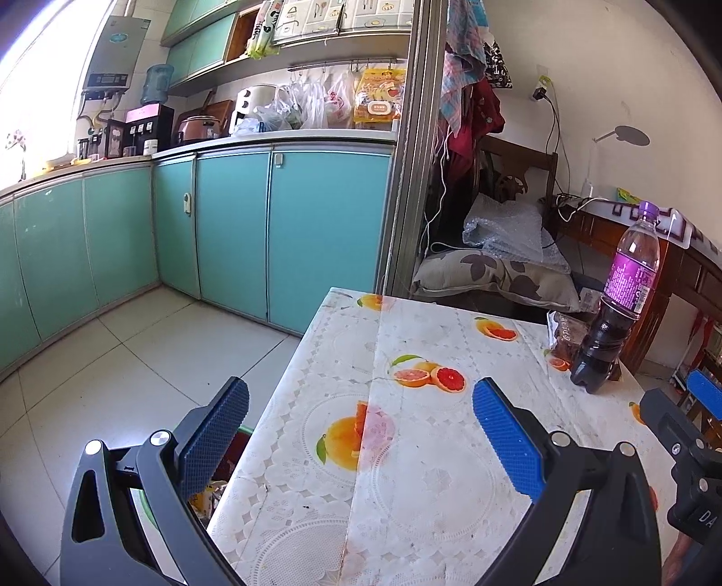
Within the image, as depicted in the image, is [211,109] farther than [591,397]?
Yes

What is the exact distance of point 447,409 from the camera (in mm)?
231

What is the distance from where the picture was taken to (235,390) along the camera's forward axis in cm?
9.5

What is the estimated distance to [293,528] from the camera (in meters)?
0.121

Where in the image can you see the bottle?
[618, 306]

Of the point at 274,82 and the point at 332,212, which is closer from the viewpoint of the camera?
the point at 332,212

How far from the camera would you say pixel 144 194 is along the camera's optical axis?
101.7 cm

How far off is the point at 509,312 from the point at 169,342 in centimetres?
120.9

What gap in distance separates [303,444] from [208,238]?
1.097 meters

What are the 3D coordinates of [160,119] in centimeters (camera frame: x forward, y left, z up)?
(103.1, 118.9, 108.8)

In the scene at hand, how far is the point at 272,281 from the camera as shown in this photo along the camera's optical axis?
986 mm

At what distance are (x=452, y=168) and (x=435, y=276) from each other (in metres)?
0.416

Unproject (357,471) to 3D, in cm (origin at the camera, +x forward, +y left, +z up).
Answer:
(16.8, 0.3, -11.7)

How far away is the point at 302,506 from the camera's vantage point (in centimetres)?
13.7

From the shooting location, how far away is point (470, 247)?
737 mm

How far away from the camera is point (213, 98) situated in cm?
128.1

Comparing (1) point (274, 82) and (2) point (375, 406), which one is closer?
(2) point (375, 406)

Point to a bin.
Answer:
(216, 491)

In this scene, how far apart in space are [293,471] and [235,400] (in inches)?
4.01
